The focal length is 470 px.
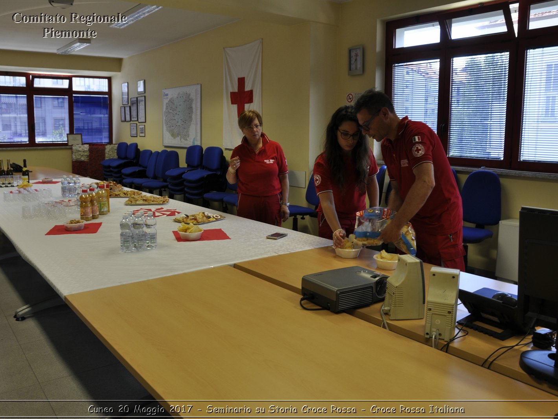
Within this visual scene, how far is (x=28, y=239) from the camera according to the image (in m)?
2.82

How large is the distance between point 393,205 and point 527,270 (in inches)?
52.6

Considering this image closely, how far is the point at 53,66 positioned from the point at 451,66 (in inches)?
316

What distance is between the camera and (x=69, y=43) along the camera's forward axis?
8.09 meters

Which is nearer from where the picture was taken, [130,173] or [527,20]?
[527,20]

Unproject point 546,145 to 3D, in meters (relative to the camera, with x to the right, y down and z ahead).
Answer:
(2.28, -0.54, 3.98)

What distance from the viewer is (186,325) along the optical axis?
5.31 ft

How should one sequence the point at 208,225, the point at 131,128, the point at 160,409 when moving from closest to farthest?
the point at 160,409, the point at 208,225, the point at 131,128

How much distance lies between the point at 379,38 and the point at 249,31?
6.82 feet

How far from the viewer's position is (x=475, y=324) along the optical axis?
5.27ft

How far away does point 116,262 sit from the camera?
2359mm

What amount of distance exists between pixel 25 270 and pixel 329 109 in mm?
3670

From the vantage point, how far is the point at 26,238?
9.27 ft

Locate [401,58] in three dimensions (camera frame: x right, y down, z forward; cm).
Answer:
(131, -161, 498)

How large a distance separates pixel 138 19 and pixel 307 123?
280 centimetres

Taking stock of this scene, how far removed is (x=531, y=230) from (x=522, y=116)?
327cm

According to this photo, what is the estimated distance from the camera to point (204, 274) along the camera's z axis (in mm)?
2192

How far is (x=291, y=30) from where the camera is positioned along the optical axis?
5548mm

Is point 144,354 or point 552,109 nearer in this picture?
point 144,354

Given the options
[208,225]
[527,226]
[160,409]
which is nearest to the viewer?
[527,226]

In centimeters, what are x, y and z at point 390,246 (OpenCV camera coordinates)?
(112, 37, 471)

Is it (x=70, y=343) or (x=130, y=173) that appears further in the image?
(x=130, y=173)

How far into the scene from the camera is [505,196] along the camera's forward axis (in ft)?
13.8
